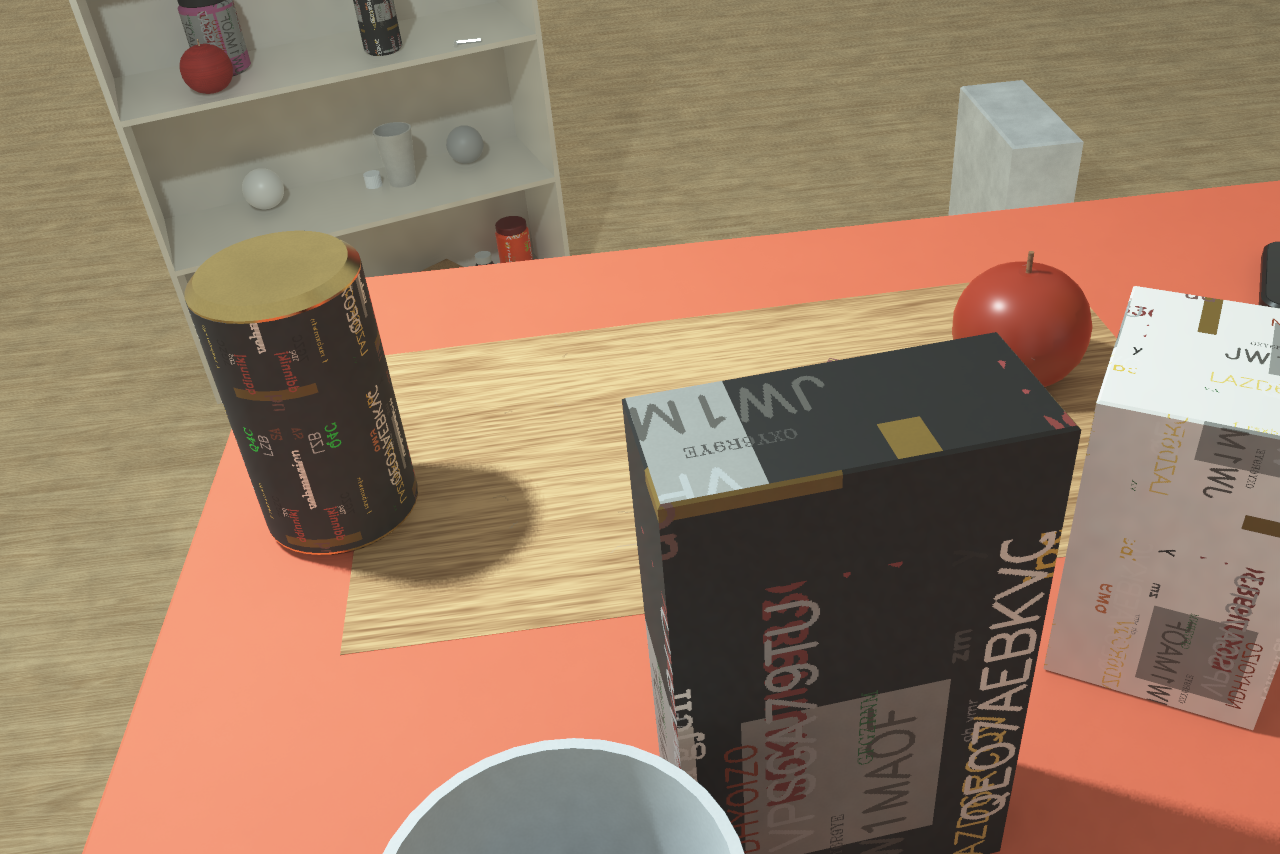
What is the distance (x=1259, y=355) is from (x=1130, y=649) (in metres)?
0.105

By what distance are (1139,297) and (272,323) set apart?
11.74 inches

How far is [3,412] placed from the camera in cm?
204.2

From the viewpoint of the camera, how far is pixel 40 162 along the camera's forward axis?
2989mm

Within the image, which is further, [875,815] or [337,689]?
[337,689]

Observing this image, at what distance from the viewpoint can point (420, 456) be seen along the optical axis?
1.744 feet

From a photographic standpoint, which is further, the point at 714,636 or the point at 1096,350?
the point at 1096,350

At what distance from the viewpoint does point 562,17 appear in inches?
143.15

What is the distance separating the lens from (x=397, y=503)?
0.482 meters

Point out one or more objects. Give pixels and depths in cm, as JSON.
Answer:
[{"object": "can", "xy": [306, 388], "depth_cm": 42.8}]

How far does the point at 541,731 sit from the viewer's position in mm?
399

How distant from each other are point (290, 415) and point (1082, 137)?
2.554 metres

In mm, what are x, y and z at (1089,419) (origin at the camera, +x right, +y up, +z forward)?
(203, 3, 515)

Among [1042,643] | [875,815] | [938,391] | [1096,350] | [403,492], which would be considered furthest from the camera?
[1096,350]

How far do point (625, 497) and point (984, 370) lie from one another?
0.807 feet

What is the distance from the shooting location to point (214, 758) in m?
0.401

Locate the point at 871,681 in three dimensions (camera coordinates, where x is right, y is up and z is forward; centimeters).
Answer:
(5.9, -6.4, 28.9)

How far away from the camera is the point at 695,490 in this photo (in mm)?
244
